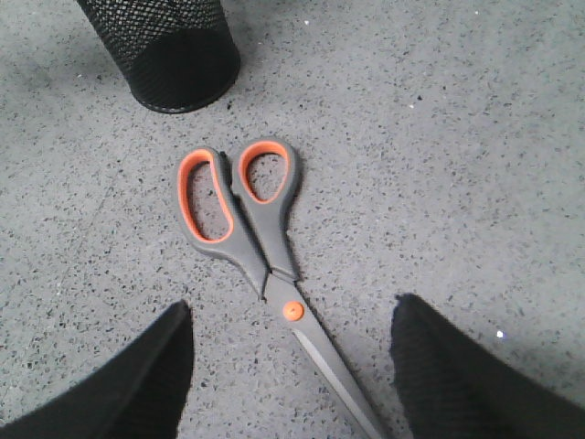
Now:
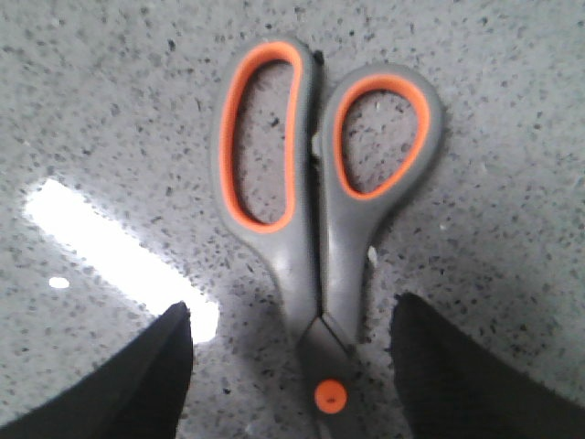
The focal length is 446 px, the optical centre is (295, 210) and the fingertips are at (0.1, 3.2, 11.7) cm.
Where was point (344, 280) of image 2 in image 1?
[276, 248]
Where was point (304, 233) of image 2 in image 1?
[244, 232]
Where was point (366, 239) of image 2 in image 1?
[279, 222]
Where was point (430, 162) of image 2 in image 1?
[299, 174]
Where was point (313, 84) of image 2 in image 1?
[223, 163]
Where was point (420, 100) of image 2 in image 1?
[281, 148]
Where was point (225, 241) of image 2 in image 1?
[203, 263]
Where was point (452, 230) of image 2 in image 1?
[327, 203]
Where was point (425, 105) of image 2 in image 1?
[284, 149]
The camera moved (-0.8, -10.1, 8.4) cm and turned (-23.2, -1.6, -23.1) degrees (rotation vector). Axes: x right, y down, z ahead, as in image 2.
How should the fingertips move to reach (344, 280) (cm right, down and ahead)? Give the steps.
In image 1: (276, 248)
Lens distortion: small
Corrected for the turn = (276, 248) rotated by (23.2, 1.6, 23.1) degrees = (311, 59)
Shift in y = 59 - 280 = -221 px
Pixels from centre = 59 - 210 = -151 px
Depth = (focal length · move down - pixels from centre · move ahead) / shift = (446 · (-10.1) - (-151) · 8.4) / (-221) = (-4504.6 - (-1268.4)) / (-221) = -3236.2 / (-221) = 14.6 cm
Right of the camera = (x - centre x) · depth / focal length = (344 - 295) · 14.6 / 446 = 1.6 cm
Down from the camera = (y - centre y) · depth / focal length = (280 - 210) · 14.6 / 446 = 2.3 cm
Offset = (right, down, depth) - fingertips = (1.6, 2.3, 14.6) - (0.1, 3.2, 11.7) = (1.5, -0.9, 2.9) cm
Is that point where the fingertips would close? no
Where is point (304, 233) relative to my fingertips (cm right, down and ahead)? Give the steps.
In image 1: (244, 232)
Lens distortion: small
Corrected for the turn = (244, 232) rotated by (23.2, 1.6, 23.1) degrees = (286, 28)
Shift in y = 28 - 233 = -205 px
Pixels from centre = 28 - 210 = -182 px
Depth = (focal length · move down - pixels from centre · move ahead) / shift = (446 · (-10.1) - (-182) · 8.4) / (-205) = (-4504.6 - (-1528.8)) / (-205) = -2975.8 / (-205) = 14.5 cm
Right of the camera = (x - centre x) · depth / focal length = (304 - 295) · 14.5 / 446 = 0.3 cm
Down from the camera = (y - centre y) · depth / focal length = (233 - 210) · 14.5 / 446 = 0.7 cm
Offset = (right, down, depth) - fingertips = (0.3, 0.7, 14.5) - (0.1, 3.2, 11.7) = (0.2, -2.5, 2.8) cm
Is that point where the fingertips would close? no
